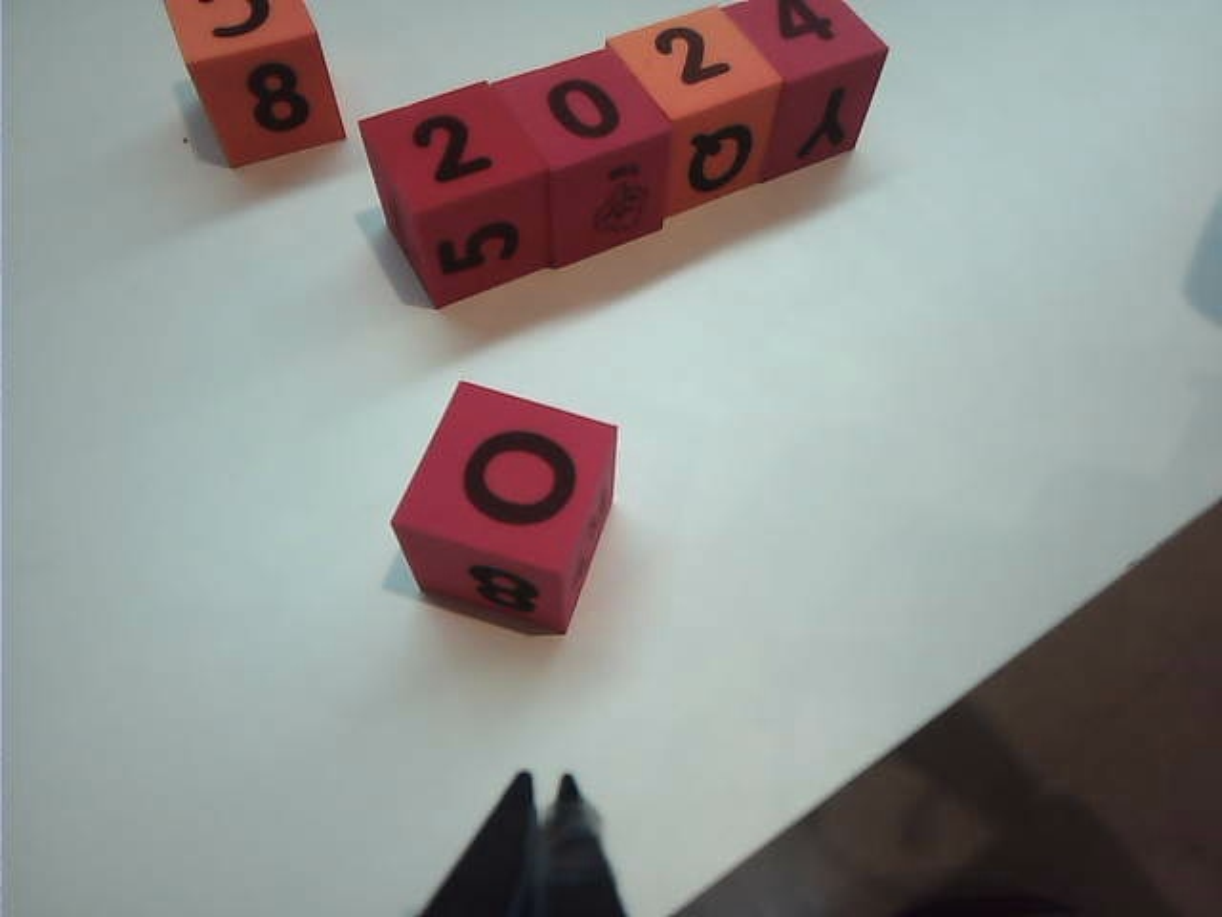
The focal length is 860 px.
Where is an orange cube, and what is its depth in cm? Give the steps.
Pixel: (252, 52)
Edges: (196, 85), (321, 50)
Apparent span = √((321 - 196)² + (85 - 50)²) = 130 px
Actual span ≈ 4.8 cm
Distance from the camera = focal length · actual span / apparent span = 860 · 4.8 / 130 = 31.8 cm
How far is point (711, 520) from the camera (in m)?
0.297
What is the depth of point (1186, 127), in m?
0.408
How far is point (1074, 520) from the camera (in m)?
0.304
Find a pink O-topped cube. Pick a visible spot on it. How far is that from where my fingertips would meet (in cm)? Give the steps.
Where the fingertips would meet: at (542, 808), depth ≈ 9.5 cm
Pink O-topped cube: at (499, 520), depth ≈ 23.9 cm
Forward = object depth - fingertip depth = 23.9 - 9.5 = 14.4 cm
Right of the fingertips ≈ -2.6 cm
Down from the fingertips ≈ -2.1 cm
Straight-line distance = √(forward² + right² + down²) = √(14.4² + (-2.6)² + (-2.1)²) = 14.8 cm
